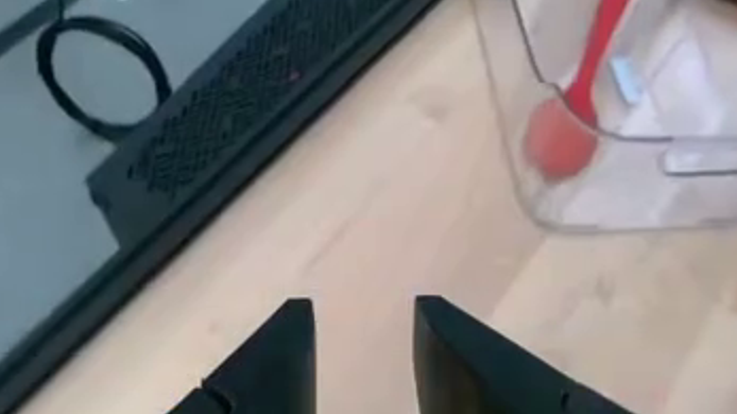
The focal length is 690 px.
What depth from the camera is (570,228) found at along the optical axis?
1.367 feet

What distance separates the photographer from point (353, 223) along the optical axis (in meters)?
0.411

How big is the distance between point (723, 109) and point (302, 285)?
30.0 cm

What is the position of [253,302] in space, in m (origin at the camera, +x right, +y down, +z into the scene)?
(-0.065, 0.053, 0.381)

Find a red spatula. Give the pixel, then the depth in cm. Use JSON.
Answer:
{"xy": [585, 64], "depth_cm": 47.8}

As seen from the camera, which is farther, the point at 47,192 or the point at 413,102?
the point at 47,192

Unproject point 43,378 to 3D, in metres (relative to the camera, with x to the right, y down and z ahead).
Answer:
(-0.170, 0.090, 0.345)

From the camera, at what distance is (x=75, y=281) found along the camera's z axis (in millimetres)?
1279

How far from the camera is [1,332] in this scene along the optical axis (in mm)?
1219

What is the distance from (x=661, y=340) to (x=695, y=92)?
18.3 centimetres

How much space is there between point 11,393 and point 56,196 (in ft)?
3.773

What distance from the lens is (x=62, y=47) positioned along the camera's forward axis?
1.519m

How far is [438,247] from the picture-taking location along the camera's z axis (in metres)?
0.406

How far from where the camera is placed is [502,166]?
439 millimetres

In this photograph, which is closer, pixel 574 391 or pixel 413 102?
pixel 574 391

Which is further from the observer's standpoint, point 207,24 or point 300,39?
point 207,24

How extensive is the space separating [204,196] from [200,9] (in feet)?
4.663

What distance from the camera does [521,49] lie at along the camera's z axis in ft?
1.439
